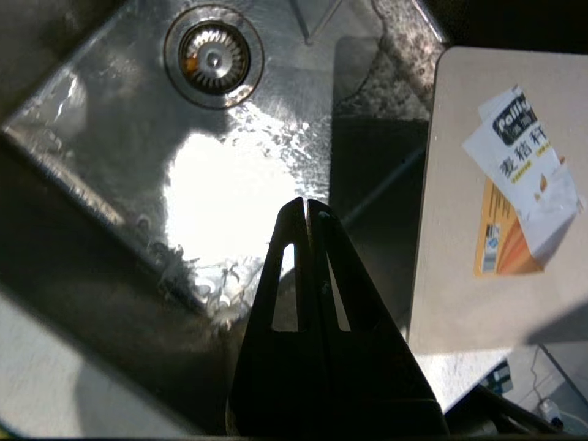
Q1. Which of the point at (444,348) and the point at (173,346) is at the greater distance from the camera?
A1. The point at (173,346).

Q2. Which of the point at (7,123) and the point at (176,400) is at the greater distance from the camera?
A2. The point at (7,123).

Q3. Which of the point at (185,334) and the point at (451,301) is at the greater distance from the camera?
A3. The point at (185,334).

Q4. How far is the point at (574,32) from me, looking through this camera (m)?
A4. 0.372 m.

